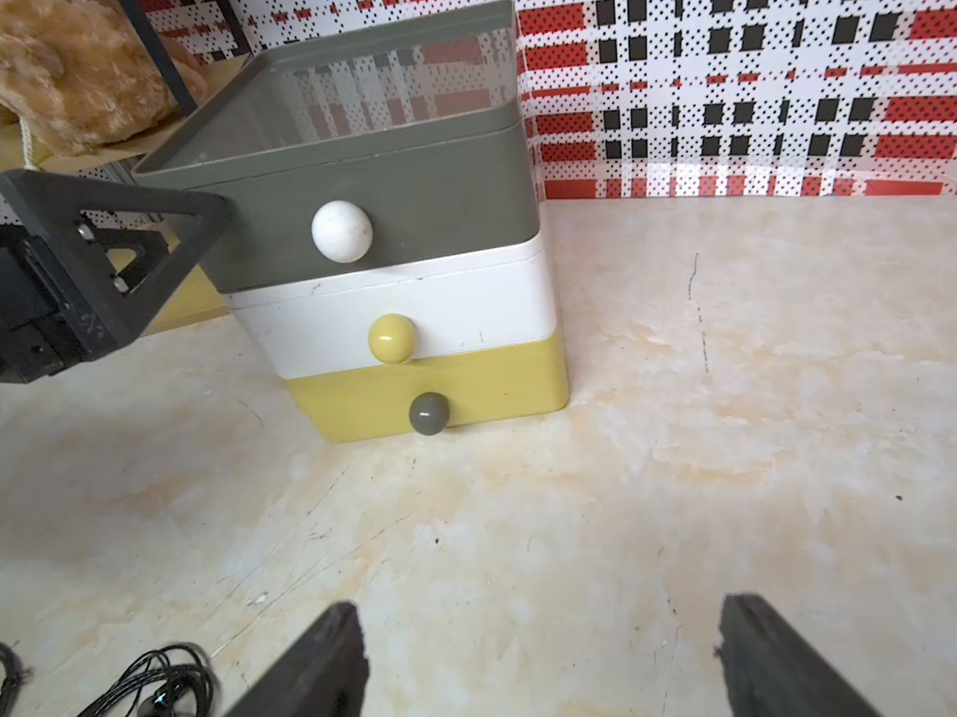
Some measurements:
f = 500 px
The distance from the camera to the drawer at (477, 300) is 0.308 meters.
The real width of the round white knob at (338, 223) is roughly 0.030 meters.
The round white knob at (338, 223) is at a depth of 0.250 meters.
Measured from the camera, the farther of the glossy round knob at (427, 409) and the yellow knob at (393, 332) is the glossy round knob.
